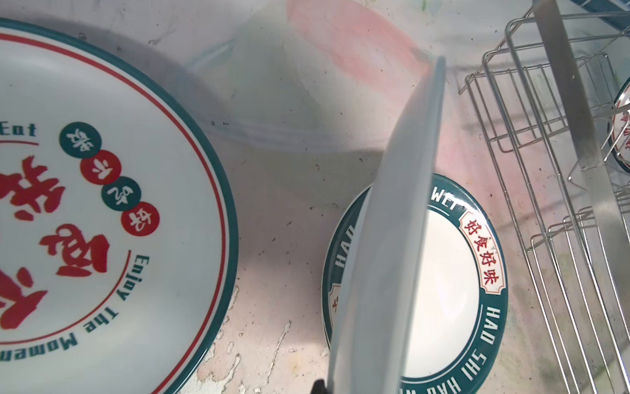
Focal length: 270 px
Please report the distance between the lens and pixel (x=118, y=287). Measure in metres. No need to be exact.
0.15 meters
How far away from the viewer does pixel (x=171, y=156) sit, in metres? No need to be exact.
0.17 meters
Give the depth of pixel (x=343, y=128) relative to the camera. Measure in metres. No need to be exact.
0.25 meters
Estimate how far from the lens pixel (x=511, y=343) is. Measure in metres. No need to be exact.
0.26 meters
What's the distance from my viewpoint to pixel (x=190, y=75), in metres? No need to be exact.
0.22 meters
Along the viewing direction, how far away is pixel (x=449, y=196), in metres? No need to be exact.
0.23 meters
